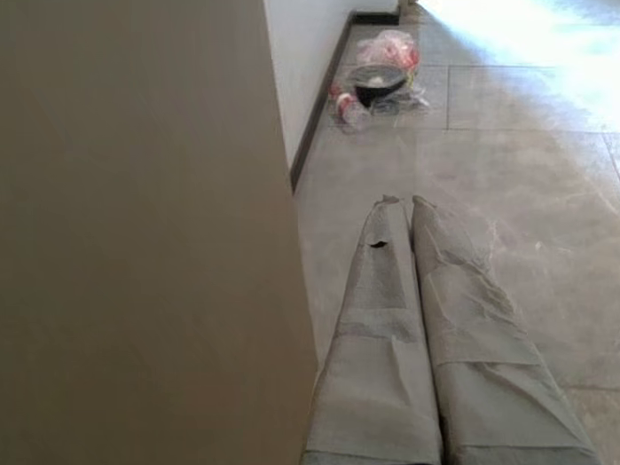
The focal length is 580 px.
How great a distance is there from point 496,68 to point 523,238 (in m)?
0.848

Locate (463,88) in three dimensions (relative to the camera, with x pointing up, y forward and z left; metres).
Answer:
(0.436, 1.726, -0.465)

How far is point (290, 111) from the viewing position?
1357 mm

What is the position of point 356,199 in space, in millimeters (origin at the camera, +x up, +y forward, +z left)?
(76, 1340, -108)

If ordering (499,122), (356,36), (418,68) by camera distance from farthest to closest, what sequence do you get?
(356,36)
(418,68)
(499,122)

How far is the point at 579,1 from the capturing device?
223.1 centimetres

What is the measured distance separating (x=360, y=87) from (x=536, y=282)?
2.665 feet

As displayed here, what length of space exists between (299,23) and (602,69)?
999 millimetres

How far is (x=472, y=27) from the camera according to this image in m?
2.099

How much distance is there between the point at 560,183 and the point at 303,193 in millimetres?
603

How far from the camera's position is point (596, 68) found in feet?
5.772

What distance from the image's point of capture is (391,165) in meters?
1.433

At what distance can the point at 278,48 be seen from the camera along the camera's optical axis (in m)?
1.236

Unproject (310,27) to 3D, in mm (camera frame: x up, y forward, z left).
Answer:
(537, 1530, -5)

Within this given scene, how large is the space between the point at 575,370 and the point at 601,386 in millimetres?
46

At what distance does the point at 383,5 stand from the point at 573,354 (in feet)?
5.274

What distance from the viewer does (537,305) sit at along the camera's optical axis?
3.382 feet

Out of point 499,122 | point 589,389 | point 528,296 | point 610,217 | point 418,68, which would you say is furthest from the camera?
point 418,68

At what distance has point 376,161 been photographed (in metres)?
1.453

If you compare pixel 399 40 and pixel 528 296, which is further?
pixel 399 40

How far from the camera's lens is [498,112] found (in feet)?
5.227

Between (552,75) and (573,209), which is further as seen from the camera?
(552,75)
